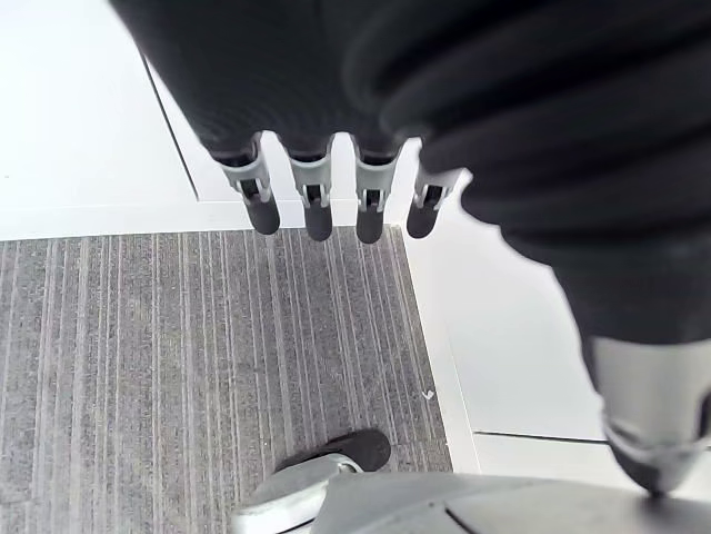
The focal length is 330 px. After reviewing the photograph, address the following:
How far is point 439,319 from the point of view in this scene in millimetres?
570

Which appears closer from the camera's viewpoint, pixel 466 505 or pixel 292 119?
pixel 292 119

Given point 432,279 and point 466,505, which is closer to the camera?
point 466,505

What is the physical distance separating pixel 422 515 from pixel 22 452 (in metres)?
0.634

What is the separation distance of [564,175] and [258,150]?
0.098 meters

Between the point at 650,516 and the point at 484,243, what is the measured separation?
0.352m

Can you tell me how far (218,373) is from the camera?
545 mm

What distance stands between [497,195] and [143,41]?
75 millimetres

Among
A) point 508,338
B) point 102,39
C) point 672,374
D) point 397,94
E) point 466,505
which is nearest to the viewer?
point 397,94

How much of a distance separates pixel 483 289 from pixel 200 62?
1.373 feet

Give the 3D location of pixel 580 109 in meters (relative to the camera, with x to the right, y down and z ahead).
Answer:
(0.033, -0.025, 0.052)

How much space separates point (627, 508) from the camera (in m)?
0.099

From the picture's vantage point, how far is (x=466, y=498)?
115 mm

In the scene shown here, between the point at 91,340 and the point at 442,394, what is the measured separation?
573mm

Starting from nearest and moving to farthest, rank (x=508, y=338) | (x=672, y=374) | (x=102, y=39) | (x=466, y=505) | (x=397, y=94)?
(x=397, y=94), (x=672, y=374), (x=466, y=505), (x=102, y=39), (x=508, y=338)

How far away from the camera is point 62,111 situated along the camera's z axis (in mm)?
342

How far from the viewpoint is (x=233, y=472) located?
1.662 feet

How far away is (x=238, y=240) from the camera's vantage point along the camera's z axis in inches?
24.71

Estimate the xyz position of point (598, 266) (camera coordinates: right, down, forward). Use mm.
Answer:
(47, -2, 69)

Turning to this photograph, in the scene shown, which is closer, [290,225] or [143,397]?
[143,397]

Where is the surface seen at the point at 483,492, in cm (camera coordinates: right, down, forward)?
(4.0, 7.4, 11.6)

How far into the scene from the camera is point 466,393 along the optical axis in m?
0.508

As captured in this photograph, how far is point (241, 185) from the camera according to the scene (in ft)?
0.457
